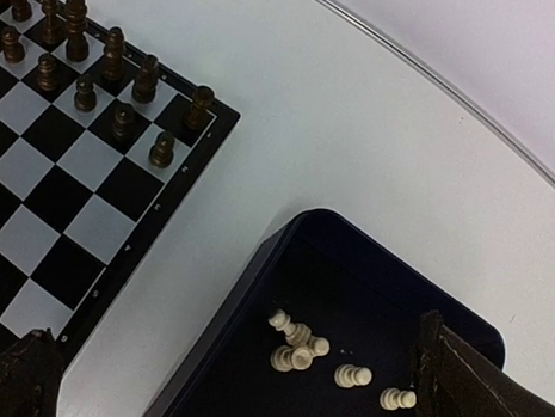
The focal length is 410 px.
State whether the black chessmen at pixel column 75, row 10 appears left or right of the gripper.
=> left
State whether the board at pixel column 12, row 219 appears left or right of the gripper.
=> left
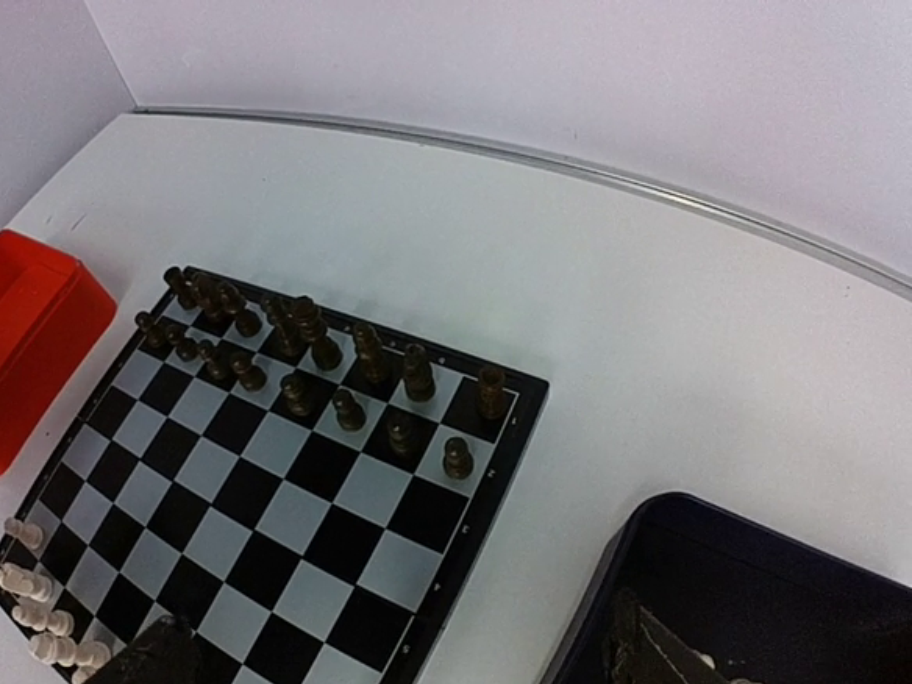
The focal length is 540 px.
State whether the black chessmen at pixel column 417, row 374 appears left or right of the gripper.
=> right
State whether the board at pixel column 313, row 550 appears left or right of the gripper.
=> left
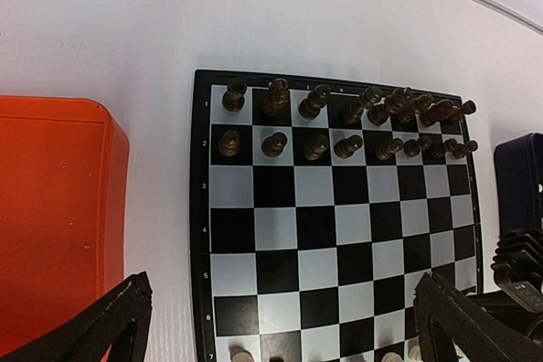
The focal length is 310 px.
State whether the board at pixel column 312, row 252 appears left or right of the gripper.
=> right
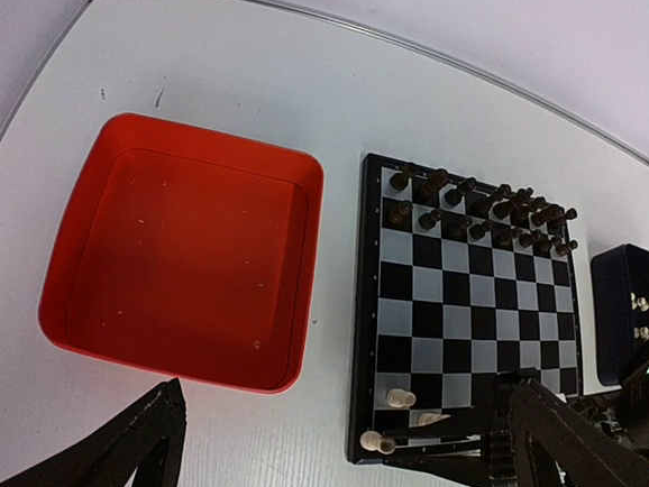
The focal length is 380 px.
State whether the board at pixel column 455, row 312 appears left or right of the gripper.
=> right
